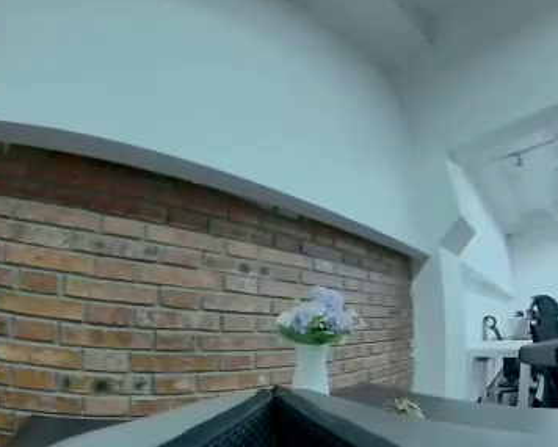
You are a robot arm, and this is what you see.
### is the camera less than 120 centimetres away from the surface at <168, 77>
Yes.

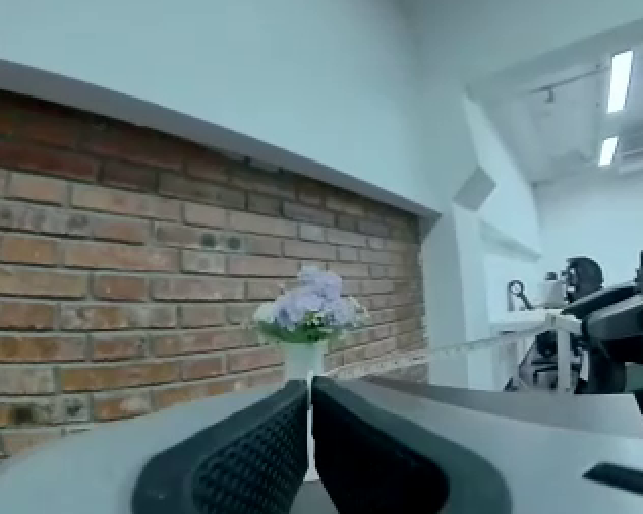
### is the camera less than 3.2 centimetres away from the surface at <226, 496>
No.

